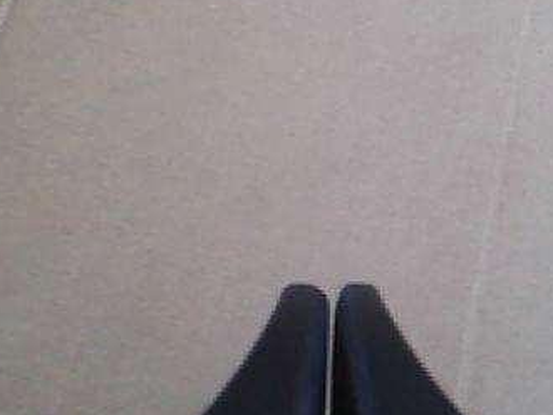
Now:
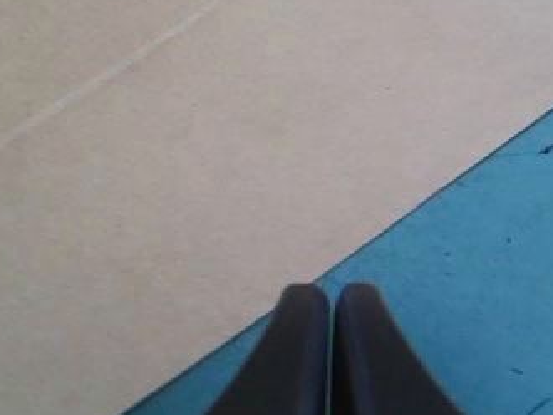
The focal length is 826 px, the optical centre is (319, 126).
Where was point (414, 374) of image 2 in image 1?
on the gripper
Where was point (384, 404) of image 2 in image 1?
on the gripper
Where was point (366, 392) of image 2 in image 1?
on the gripper
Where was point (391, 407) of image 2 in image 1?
on the gripper
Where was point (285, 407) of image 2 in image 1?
on the gripper
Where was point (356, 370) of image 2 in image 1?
on the gripper
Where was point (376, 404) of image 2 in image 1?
on the gripper
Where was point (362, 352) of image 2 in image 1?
on the gripper
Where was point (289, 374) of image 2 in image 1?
on the gripper
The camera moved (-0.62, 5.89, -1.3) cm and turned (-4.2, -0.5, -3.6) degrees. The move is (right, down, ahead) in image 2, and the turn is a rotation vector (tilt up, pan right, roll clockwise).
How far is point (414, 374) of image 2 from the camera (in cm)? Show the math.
Match in image 1: it moves with the camera, so can't triangulate
Estimated depth ≈ 9.3 cm
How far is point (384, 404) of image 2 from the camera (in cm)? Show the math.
Match in image 1: it moves with the camera, so can't triangulate
Estimated depth ≈ 8.6 cm
